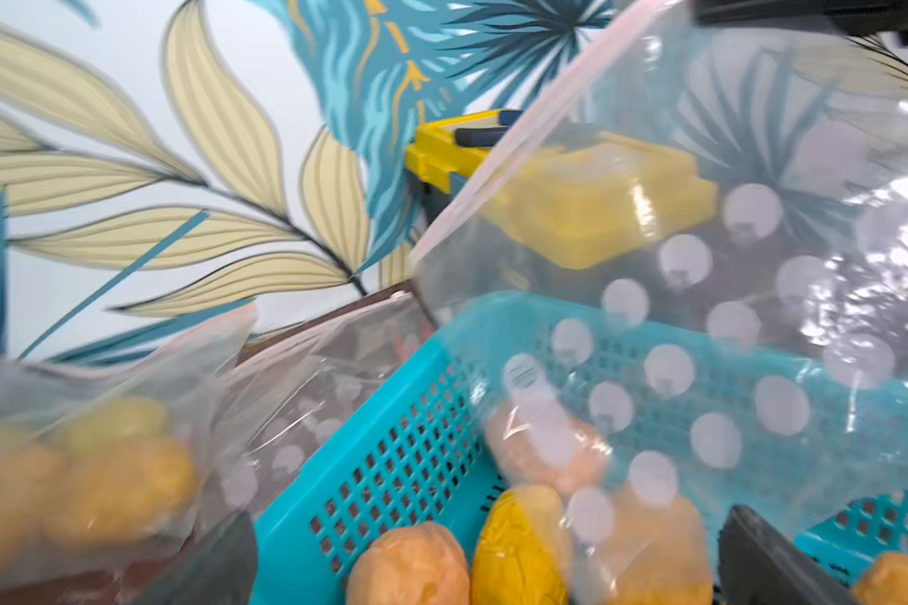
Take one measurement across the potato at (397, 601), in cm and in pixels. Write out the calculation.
Real span ~ 6.5 cm
Edge pixels: (346, 601), (469, 601)
Span in the image = 469 - 346 = 123 px
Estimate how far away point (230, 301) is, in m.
0.550
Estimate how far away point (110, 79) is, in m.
0.430
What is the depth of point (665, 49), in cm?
23.6
